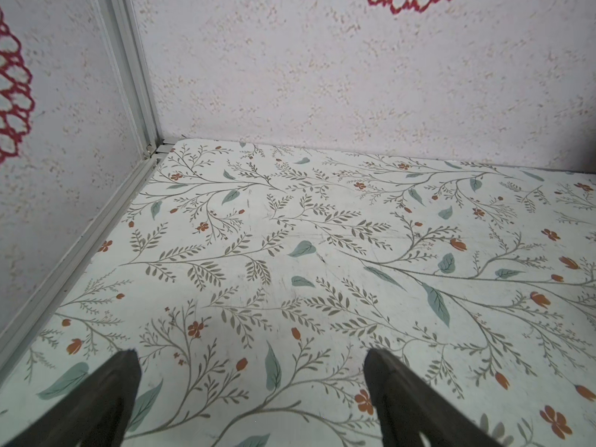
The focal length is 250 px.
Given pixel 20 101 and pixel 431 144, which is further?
pixel 431 144

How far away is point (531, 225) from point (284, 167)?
299 millimetres

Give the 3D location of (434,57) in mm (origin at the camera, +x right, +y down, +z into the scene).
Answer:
(180, -210, 369)

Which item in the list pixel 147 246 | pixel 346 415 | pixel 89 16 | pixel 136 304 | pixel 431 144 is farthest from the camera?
pixel 431 144

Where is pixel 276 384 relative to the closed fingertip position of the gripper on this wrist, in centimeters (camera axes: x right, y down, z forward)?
(-0.1, 6.0, 8.7)

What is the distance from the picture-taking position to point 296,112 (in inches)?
16.16

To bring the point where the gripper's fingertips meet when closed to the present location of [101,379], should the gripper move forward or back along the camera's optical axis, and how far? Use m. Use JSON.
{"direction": "back", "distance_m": 0.026}

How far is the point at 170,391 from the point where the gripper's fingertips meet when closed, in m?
0.121

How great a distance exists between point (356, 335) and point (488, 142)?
1.292 feet

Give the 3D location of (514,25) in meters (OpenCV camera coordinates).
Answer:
(0.261, -0.227, 0.352)

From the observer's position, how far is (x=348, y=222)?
304 millimetres

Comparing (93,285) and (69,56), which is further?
(69,56)

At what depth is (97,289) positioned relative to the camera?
20.5cm

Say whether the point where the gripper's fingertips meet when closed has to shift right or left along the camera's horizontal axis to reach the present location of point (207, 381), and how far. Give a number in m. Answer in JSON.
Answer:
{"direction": "left", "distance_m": 0.051}

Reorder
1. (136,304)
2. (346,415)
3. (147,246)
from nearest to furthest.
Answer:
(346,415) → (136,304) → (147,246)

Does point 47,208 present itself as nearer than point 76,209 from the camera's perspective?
Yes

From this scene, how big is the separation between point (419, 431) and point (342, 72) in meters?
0.399

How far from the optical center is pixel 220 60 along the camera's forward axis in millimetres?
362

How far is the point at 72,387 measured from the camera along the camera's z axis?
0.155 m

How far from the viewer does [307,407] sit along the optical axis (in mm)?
176

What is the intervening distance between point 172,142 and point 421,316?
1.425ft

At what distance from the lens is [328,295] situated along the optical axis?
9.32 inches

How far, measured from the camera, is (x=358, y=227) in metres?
0.301

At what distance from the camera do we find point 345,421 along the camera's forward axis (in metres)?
0.175

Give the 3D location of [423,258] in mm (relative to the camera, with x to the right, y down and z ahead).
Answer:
(126, 34, 282)

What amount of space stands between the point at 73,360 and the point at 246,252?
161mm

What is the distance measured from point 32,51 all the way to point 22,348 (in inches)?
10.73
